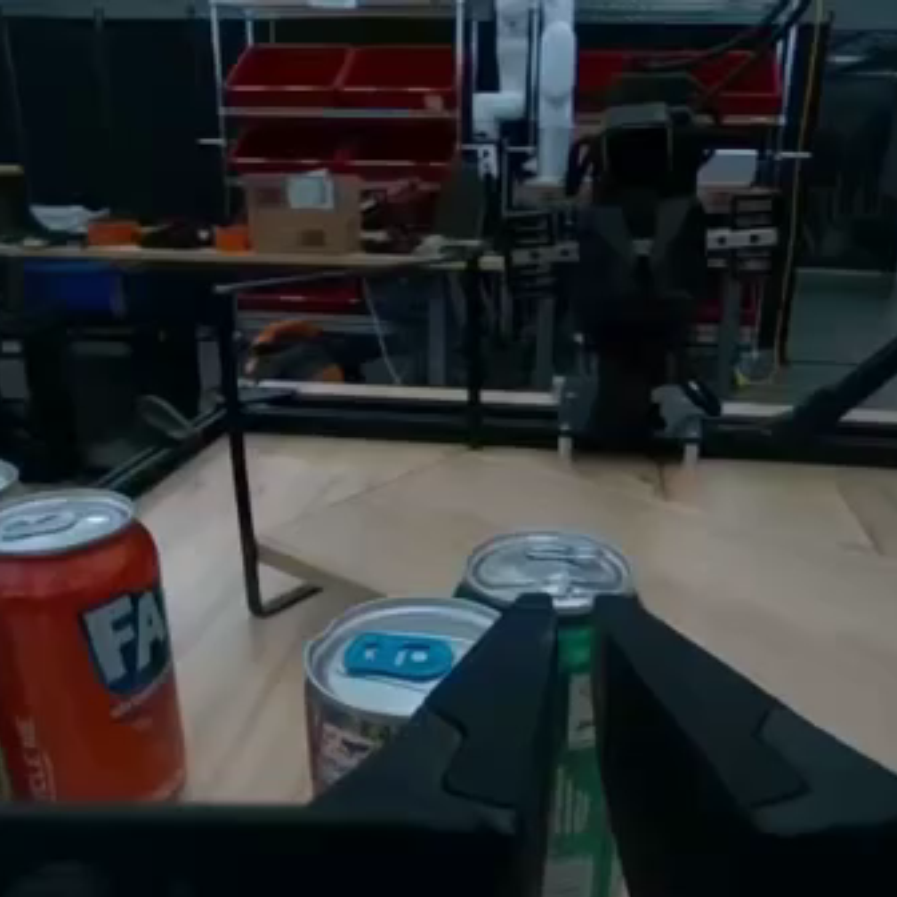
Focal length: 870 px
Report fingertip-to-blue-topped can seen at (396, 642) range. 10.8 cm
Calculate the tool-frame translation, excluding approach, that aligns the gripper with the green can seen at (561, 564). Right: 0.8 cm and down: 5.8 cm
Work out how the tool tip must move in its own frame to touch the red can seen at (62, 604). Left: 15.5 cm, down: 7.7 cm and forward: 15.6 cm
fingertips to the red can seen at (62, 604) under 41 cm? Yes
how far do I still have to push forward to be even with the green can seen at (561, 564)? 14.7 cm
